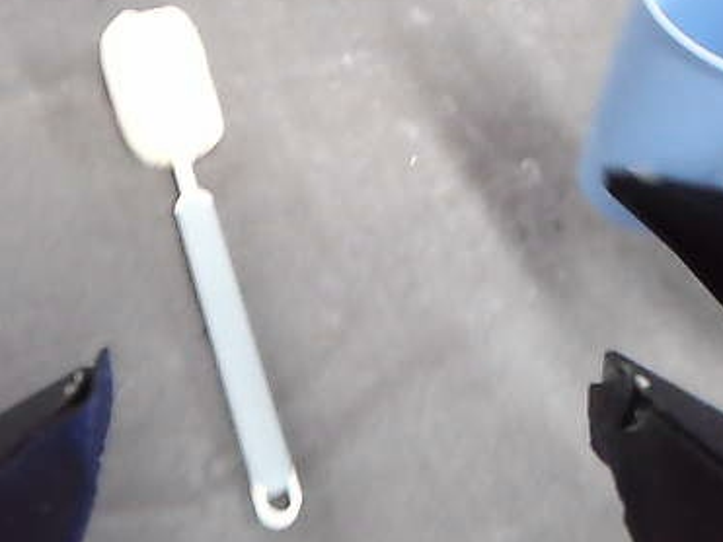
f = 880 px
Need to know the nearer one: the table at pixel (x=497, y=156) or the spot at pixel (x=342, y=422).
the spot at pixel (x=342, y=422)
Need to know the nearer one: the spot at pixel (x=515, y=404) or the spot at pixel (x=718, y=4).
the spot at pixel (x=718, y=4)
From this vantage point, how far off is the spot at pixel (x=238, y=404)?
16 in
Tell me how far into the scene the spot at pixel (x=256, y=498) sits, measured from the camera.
15 in
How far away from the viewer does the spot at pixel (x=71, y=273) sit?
17 in
